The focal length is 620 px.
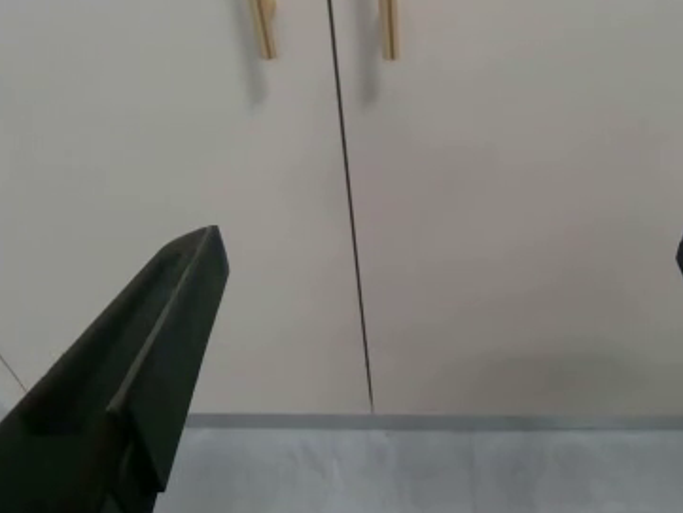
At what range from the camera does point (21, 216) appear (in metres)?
0.56

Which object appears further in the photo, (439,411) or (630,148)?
(439,411)

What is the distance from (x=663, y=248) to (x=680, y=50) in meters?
0.19

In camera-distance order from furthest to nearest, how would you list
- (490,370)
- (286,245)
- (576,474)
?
(576,474)
(490,370)
(286,245)

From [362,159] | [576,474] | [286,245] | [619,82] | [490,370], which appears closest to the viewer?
[619,82]

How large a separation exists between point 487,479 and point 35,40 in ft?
2.22

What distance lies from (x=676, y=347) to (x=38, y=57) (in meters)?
0.63

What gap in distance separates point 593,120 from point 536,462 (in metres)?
0.51

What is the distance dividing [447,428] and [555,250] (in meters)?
0.38

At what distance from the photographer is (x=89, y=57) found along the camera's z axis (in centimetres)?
45.8

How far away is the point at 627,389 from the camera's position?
67.1 centimetres

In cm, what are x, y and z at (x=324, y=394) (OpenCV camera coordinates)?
(-1.7, 15.9, 71.7)

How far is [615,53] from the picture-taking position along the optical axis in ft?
1.36

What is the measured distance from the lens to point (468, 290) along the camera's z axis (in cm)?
58.5

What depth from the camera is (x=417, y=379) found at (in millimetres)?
686

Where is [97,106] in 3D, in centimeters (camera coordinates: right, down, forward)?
(-17.9, -11.1, 48.4)

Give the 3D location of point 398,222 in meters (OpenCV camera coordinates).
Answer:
(0.051, -0.029, 0.536)

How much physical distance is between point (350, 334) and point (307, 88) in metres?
0.28

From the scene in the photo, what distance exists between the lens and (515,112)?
0.45m

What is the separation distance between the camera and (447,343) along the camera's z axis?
0.64m

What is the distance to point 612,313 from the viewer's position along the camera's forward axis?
0.59 metres

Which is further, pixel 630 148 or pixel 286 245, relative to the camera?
pixel 286 245
